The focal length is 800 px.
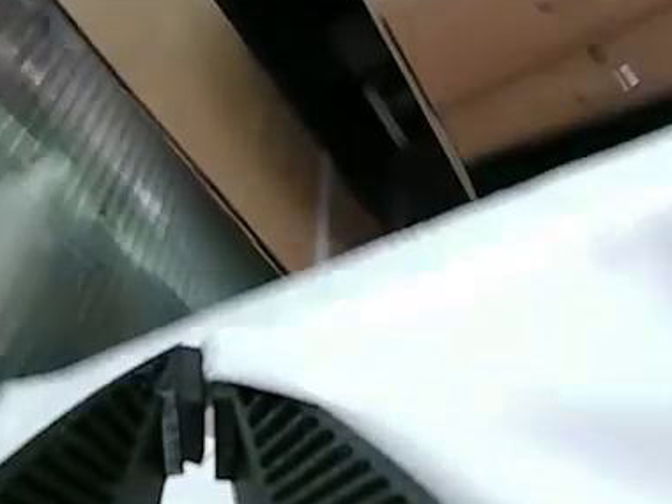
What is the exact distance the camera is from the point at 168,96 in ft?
4.620

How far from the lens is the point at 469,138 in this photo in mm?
1725

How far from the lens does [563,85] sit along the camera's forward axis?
1608mm

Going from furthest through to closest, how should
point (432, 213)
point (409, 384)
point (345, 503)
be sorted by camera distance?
1. point (432, 213)
2. point (409, 384)
3. point (345, 503)

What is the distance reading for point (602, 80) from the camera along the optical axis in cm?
158.7

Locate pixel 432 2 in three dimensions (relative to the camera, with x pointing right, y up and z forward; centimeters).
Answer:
(18.0, 47.0, 153.1)

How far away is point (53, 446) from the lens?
97 mm

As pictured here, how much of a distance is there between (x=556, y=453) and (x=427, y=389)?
3.10 inches

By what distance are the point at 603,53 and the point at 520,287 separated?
1.228 m

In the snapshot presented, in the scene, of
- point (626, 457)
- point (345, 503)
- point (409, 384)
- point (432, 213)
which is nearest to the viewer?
point (345, 503)

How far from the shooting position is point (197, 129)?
4.742 ft

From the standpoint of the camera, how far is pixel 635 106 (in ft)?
5.345

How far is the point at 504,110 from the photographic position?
1.665 meters

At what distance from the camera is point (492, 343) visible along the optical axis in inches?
17.00

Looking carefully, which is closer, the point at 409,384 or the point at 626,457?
the point at 626,457

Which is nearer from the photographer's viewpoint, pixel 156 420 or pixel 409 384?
pixel 156 420

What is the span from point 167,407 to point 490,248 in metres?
0.391

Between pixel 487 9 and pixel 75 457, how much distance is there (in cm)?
153.6

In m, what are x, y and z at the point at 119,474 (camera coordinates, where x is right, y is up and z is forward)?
(-0.027, -0.028, 0.097)

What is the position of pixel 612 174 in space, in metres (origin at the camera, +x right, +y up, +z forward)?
(0.159, 0.045, 0.485)

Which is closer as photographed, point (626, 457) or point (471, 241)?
point (626, 457)

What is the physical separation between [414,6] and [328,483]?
1.530m
